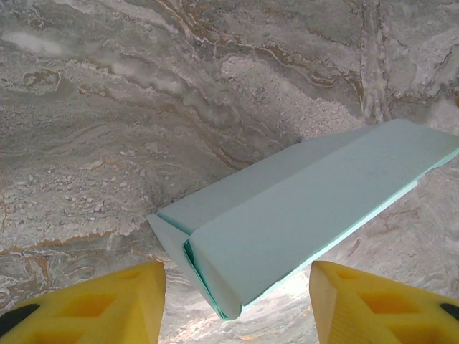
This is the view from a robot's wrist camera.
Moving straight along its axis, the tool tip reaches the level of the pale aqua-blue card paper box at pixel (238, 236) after 0.027 m.
